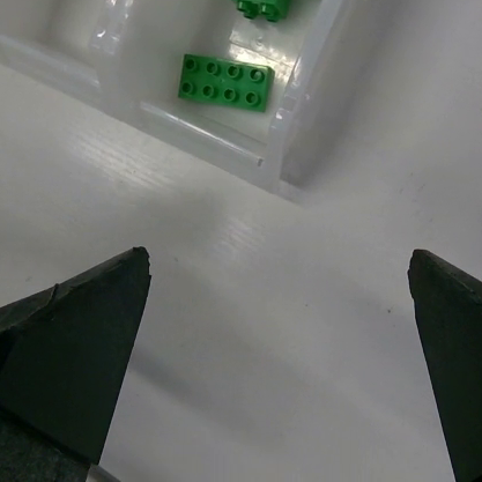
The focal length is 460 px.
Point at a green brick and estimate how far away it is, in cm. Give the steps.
Position in the image: (223, 81)
Opposite edges: (181, 76), (269, 90)
Apparent size = √((269 - 181)² + (90 - 76)²) = 89 px
Actual size ≈ 6.5 cm
Distance = focal length × actual size / apparent size = 460 × 6.5 / 89 = 33.6 cm
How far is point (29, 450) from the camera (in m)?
0.08
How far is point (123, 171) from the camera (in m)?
0.35
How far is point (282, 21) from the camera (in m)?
0.32
